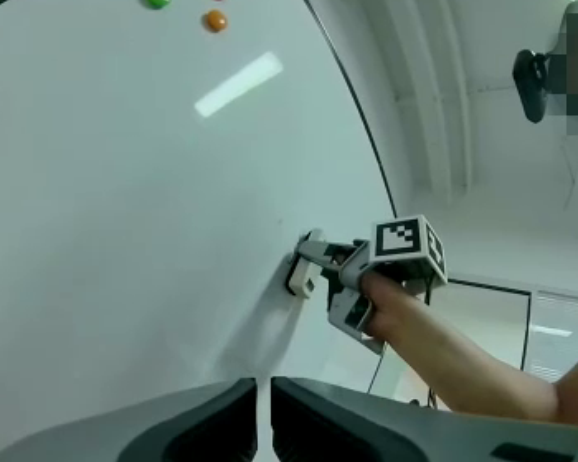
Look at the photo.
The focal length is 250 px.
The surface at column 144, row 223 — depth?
21.7cm.
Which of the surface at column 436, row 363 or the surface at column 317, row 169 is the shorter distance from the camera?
The surface at column 436, row 363.
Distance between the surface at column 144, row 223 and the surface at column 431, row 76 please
215.6cm.
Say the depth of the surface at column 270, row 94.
35.1cm.
